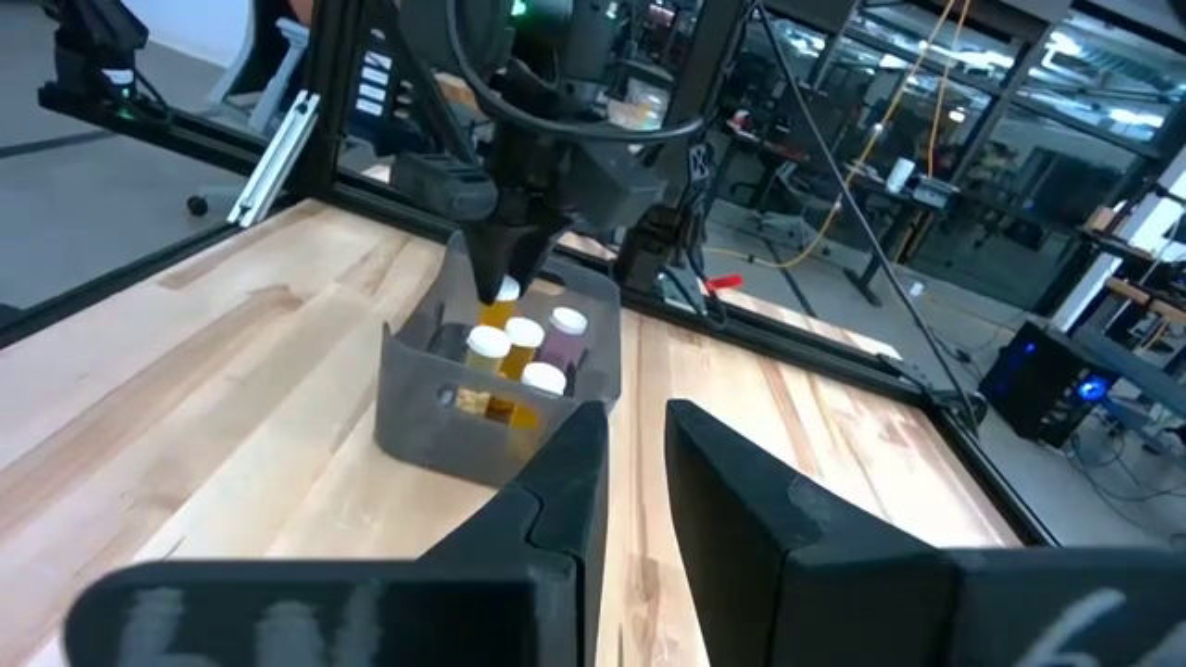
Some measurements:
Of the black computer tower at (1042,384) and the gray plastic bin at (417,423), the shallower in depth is the gray plastic bin.
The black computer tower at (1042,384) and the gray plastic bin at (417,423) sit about 369.7 cm from each other.
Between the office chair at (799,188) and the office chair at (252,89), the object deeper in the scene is the office chair at (799,188).
